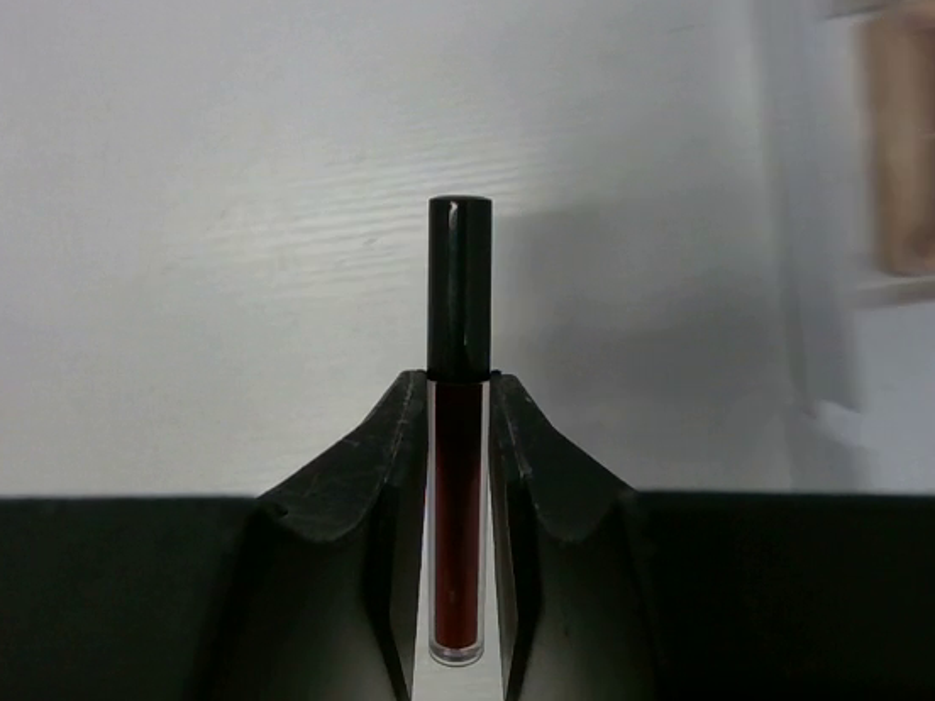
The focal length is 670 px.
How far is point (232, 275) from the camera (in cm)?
22.5
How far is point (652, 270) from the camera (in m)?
0.206
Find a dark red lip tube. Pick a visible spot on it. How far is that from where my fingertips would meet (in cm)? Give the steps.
Where the fingertips would meet: pixel (458, 388), depth ≈ 14.9 cm
Dark red lip tube: pixel (458, 290), depth ≈ 13.7 cm
Forward = object depth − fingertip depth = 13.7 − 14.9 = -1.2 cm
Right of the fingertips ≈ 0.0 cm
Down from the fingertips ≈ -2.2 cm
Straight-line distance = √(forward² + right² + down²) = √((-1.2)² + 0.0² + (-2.2)²) = 2.5 cm
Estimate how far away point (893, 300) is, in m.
0.193
